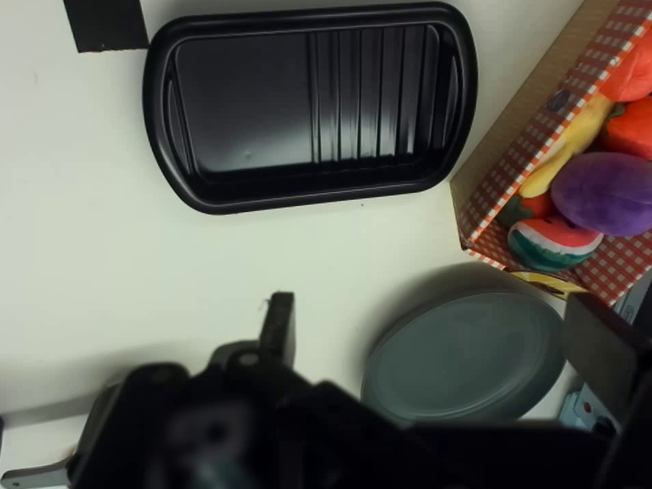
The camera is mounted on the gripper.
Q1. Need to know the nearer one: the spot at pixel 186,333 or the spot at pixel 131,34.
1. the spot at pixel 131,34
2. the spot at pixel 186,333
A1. 1.

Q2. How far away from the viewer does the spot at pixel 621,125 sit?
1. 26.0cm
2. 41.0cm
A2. 2.

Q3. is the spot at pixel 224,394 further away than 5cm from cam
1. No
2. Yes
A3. 2.

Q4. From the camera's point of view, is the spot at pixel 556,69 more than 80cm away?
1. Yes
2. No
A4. 2.

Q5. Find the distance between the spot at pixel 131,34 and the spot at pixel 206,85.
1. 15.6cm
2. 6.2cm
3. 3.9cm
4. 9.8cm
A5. 2.

